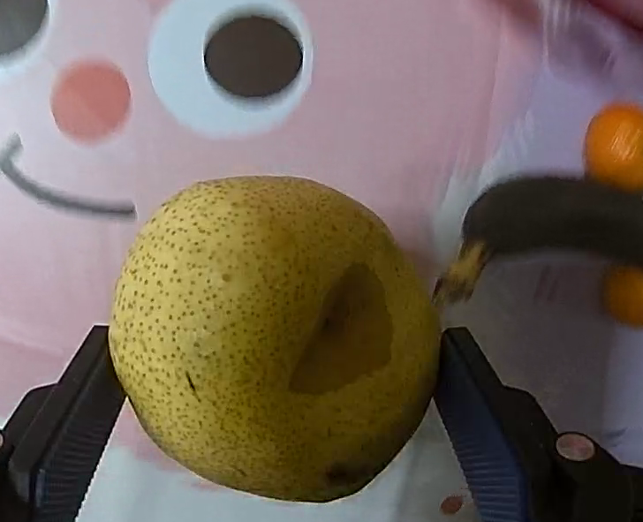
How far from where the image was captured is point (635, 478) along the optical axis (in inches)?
2.85

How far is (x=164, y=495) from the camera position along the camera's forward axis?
223 mm

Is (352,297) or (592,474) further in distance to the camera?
(352,297)

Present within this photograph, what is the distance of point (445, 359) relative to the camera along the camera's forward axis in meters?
0.113

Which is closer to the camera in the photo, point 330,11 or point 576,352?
point 330,11

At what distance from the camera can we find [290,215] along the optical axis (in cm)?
9.5

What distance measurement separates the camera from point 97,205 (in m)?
0.206

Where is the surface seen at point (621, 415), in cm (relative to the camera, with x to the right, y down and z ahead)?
(17.3, 9.3, 27.2)

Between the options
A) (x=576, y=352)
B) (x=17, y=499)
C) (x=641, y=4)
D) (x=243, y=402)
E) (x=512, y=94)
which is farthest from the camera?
(x=576, y=352)

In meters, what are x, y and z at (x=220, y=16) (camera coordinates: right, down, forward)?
(-0.041, -0.101, 0.208)

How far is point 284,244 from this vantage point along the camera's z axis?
9.1 centimetres

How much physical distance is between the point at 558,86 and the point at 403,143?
3.61 inches

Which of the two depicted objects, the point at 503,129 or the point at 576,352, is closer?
the point at 503,129

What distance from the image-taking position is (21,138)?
19.6 cm

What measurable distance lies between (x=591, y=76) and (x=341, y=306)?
0.746 feet

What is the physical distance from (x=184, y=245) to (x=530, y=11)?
0.229 meters

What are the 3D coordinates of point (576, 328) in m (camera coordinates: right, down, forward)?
(0.131, 0.037, 0.257)

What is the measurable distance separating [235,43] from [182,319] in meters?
0.160

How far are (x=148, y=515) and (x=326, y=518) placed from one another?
0.270ft

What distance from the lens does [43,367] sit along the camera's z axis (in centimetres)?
20.7

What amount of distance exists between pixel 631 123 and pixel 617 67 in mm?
55

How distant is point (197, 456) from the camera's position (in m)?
0.092

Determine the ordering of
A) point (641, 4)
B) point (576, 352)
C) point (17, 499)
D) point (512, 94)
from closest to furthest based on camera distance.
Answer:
point (17, 499), point (641, 4), point (512, 94), point (576, 352)
